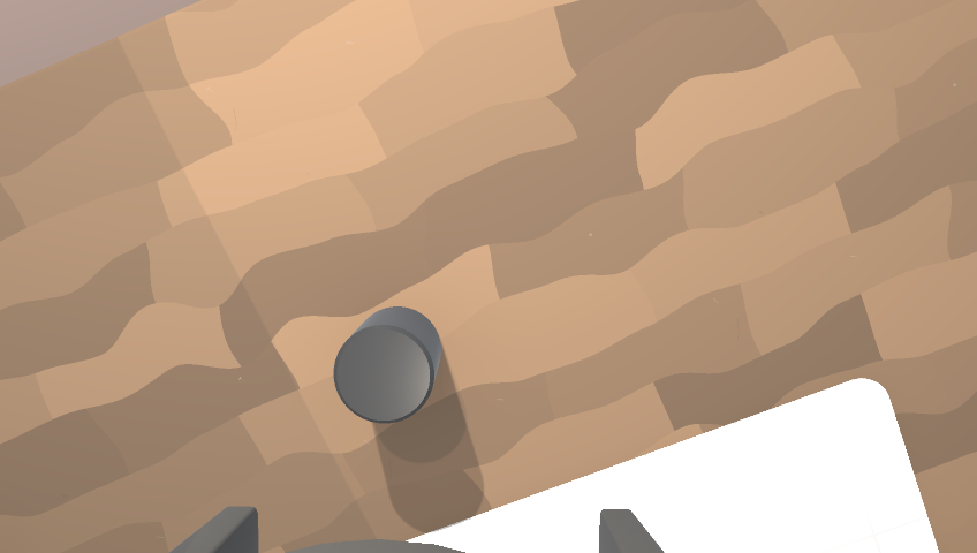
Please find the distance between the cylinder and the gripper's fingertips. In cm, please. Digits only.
11
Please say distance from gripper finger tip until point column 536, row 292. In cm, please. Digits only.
16
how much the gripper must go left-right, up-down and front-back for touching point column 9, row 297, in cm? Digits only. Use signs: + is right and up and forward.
-18, 3, 15
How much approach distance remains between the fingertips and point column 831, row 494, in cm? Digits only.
15
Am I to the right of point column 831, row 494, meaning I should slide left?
no
